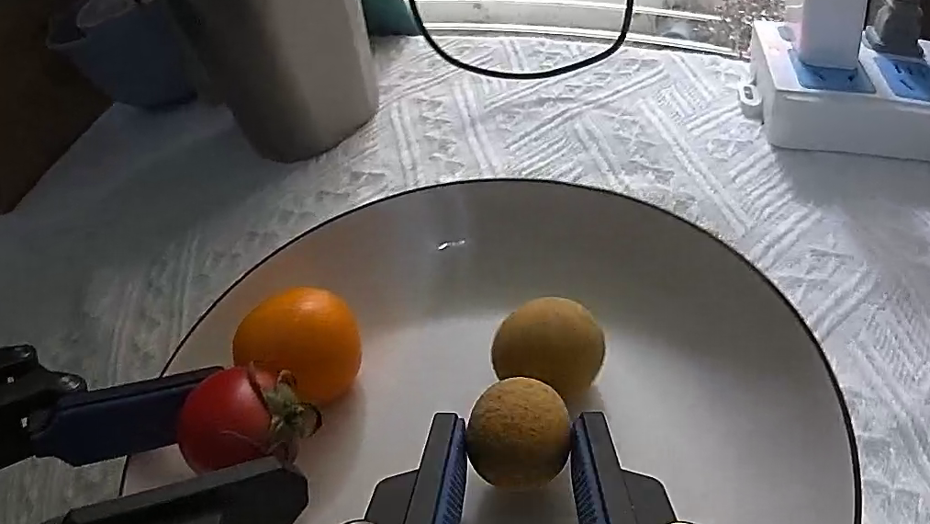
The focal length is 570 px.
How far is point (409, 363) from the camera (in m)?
0.160
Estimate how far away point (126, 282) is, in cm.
21.1
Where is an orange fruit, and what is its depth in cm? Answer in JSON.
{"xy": [302, 332], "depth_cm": 13.7}
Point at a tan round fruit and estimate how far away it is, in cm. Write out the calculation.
Position in the image: (521, 419)
Opposite edges: (518, 377), (518, 488)
Size in the image = 488 - 377 = 111 px
Physical size ~ 2.4 cm
Depth = focal length * physical size / size in the image = 570 * 2.4 / 111 = 12.3 cm
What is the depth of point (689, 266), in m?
0.147
